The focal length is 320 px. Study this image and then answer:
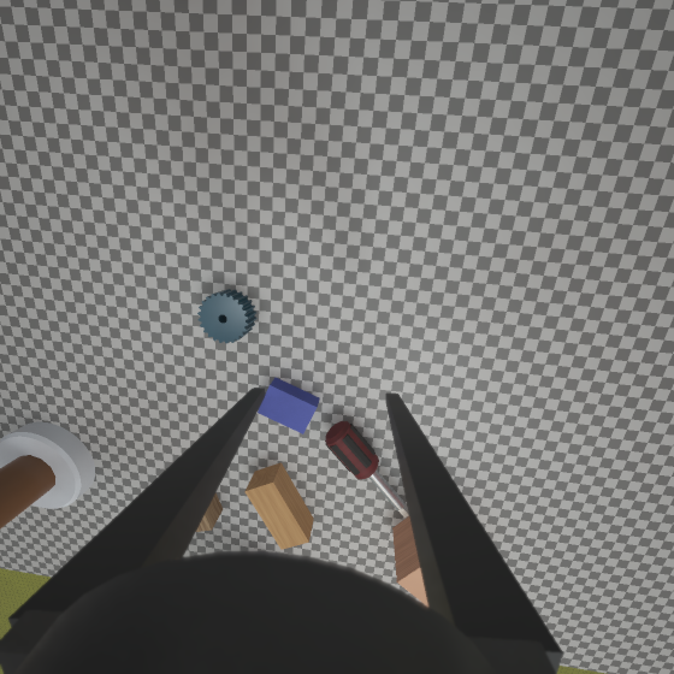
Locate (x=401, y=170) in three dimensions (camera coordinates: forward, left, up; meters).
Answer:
(0.217, -0.044, 0.114)

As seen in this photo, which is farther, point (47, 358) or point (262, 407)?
point (47, 358)

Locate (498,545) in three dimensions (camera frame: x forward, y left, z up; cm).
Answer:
(30.1, -15.4, -19.9)

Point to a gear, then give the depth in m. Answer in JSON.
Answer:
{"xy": [235, 312], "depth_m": 0.238}

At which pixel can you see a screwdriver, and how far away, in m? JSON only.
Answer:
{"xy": [360, 460], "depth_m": 0.258}

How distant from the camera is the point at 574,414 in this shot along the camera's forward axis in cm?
25.5

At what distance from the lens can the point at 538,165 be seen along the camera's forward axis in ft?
0.682

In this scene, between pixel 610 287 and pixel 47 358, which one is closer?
pixel 610 287

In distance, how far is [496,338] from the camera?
244mm

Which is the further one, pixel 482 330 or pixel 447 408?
pixel 447 408

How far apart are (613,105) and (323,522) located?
39.5 cm

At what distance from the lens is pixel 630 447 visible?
0.259m

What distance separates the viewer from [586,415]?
0.836 feet

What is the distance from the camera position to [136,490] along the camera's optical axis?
327mm

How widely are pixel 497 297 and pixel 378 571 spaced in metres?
0.296

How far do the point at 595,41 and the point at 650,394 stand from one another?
0.244 meters

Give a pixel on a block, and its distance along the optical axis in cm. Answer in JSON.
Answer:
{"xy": [281, 506], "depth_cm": 28.0}

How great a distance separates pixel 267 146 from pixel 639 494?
0.411 meters

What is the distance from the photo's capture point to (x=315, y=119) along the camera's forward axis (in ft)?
0.698

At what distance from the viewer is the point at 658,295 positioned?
0.223 metres
